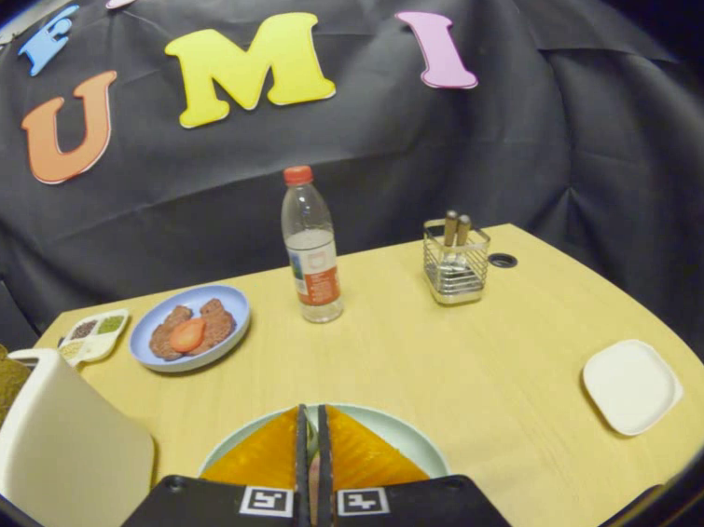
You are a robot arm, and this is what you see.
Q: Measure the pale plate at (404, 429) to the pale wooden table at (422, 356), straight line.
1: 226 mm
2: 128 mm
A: 2
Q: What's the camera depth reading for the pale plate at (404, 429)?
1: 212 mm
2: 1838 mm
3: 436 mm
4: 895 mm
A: 1
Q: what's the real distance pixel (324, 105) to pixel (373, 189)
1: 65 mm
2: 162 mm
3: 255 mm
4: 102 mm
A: 3
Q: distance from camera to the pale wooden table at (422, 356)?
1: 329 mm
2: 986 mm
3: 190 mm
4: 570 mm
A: 1
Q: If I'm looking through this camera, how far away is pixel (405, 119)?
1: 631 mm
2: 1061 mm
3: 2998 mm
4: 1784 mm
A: 1
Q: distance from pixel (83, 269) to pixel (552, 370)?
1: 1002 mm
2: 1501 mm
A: 1
